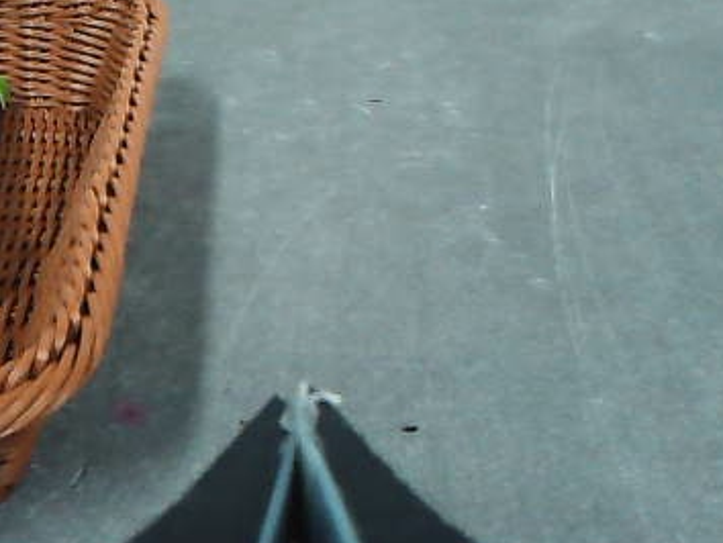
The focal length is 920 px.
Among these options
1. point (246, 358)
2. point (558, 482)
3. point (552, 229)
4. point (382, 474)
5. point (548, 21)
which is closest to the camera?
point (382, 474)

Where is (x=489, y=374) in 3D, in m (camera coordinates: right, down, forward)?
(0.044, 0.036, 0.322)

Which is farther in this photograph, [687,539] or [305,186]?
[305,186]

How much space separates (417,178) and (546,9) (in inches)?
10.35

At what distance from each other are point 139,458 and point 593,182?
0.259m

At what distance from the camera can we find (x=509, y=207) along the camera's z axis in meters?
0.413

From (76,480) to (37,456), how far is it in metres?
0.016

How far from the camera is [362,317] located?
1.118ft

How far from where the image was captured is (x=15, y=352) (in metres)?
0.294

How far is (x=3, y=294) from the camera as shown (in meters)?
0.315

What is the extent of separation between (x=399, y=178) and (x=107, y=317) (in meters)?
0.217

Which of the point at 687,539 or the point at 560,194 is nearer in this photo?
the point at 687,539

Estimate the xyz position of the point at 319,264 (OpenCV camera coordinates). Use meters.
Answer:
(-0.017, -0.003, 0.364)

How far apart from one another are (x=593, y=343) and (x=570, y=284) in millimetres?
36

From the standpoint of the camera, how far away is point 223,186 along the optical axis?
0.404m

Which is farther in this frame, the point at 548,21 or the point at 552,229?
the point at 548,21

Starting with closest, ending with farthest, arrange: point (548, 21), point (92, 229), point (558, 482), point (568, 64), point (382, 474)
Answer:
point (382, 474) < point (92, 229) < point (558, 482) < point (568, 64) < point (548, 21)

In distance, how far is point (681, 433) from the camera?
12.17 inches

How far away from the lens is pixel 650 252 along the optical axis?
1.296 feet

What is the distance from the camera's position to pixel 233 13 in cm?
57.3

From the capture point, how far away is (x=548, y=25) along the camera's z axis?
603 millimetres

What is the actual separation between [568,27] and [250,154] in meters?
0.275

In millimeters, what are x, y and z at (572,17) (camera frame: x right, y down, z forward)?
(141, -170, 618)
